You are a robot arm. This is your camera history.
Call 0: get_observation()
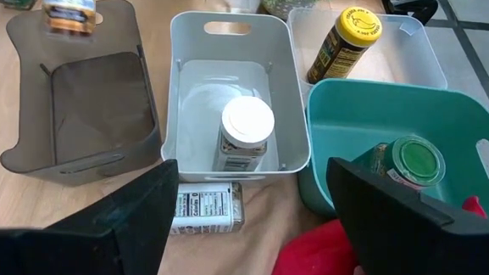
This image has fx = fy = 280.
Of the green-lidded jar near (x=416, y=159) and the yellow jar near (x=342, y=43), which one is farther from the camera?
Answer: the yellow jar
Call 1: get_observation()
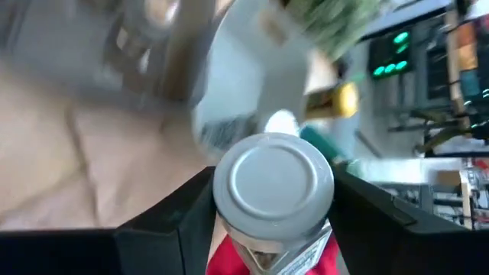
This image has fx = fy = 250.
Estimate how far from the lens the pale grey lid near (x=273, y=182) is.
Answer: approximately 9.0 centimeters
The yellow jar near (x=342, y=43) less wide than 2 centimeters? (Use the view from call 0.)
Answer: no
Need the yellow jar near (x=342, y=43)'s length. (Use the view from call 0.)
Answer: approximately 11.3 centimeters
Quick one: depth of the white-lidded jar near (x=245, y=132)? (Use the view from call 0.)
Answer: approximately 22.8 centimeters
